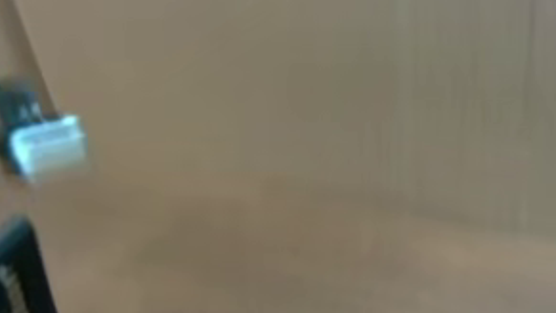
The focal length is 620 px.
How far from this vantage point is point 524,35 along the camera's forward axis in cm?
63.8

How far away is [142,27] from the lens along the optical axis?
938 mm

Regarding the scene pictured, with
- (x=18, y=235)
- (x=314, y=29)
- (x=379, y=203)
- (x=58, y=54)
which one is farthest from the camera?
(x=58, y=54)

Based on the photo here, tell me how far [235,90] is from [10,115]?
549mm

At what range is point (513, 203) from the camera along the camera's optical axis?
73.3 cm

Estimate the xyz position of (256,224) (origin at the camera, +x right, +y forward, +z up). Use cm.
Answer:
(-3.1, 92.2, -10.3)

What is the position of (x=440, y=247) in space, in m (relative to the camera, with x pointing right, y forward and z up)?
(0.215, 0.809, -0.121)

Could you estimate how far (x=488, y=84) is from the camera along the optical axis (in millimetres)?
683

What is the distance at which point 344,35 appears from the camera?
0.755 m

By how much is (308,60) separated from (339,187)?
186 mm

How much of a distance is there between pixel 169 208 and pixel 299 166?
243 mm

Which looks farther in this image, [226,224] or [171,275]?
[226,224]

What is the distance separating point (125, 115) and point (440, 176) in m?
0.552

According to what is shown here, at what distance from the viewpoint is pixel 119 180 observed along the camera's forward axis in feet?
3.651

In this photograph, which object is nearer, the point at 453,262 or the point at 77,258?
the point at 453,262

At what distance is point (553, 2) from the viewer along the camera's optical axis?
0.609m

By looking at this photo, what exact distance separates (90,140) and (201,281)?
0.453 meters

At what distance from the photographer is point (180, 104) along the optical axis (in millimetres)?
972

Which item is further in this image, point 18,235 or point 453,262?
point 453,262

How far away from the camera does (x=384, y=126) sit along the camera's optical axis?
782 mm

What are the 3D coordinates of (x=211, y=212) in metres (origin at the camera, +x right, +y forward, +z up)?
(-0.105, 0.969, -0.090)

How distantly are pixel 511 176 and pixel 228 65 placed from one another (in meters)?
0.404

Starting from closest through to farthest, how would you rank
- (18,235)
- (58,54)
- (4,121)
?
(18,235) → (4,121) → (58,54)
